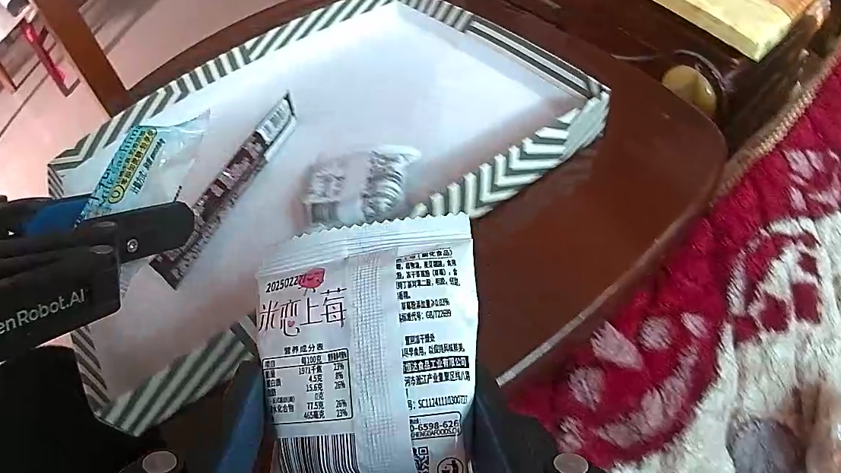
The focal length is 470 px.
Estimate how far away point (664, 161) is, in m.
0.25
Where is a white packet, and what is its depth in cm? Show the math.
Position in the image: (366, 314)
Edge pixels: (265, 376), (475, 376)
Apparent size = 475 − 265 = 210 px
Physical size ≈ 5.1 cm
Depth = focal length × physical size ÷ apparent size = 470 × 5.1 ÷ 210 = 11.4 cm
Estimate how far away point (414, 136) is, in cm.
28.7
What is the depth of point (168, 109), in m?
0.33
